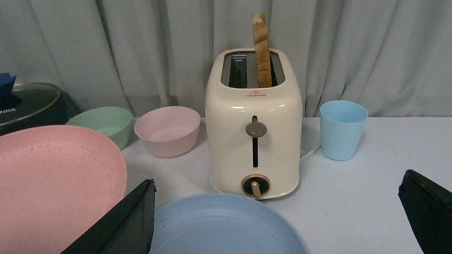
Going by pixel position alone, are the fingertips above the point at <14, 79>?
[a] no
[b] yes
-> [a]
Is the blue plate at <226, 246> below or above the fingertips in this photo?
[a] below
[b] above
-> [a]
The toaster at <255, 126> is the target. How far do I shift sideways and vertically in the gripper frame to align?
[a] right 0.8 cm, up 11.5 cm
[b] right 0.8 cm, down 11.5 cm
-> [b]
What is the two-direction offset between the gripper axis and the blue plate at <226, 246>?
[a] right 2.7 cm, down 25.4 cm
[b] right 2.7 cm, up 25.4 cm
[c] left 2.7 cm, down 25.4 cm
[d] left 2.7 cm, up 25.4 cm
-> [c]
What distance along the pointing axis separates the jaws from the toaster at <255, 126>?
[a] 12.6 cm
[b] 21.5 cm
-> [b]
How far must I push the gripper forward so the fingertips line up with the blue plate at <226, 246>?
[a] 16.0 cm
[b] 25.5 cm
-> [a]
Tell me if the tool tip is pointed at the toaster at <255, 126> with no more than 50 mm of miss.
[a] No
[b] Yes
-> [a]
